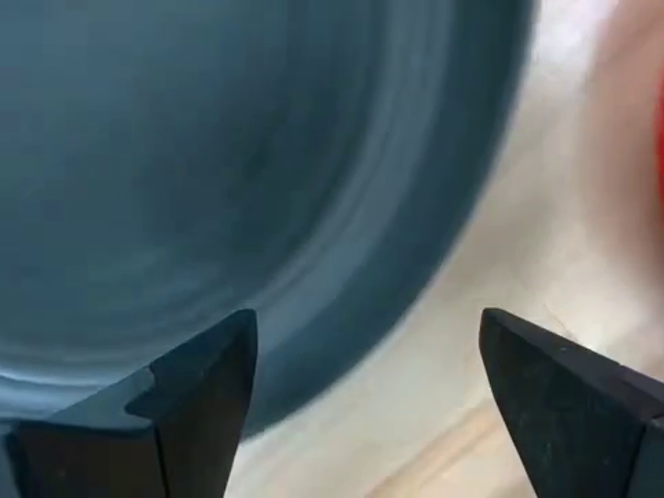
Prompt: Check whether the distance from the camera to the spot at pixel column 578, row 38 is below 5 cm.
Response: no

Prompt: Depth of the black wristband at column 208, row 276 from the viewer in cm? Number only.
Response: not in the image

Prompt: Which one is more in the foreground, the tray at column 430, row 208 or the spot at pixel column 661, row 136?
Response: spot at pixel column 661, row 136

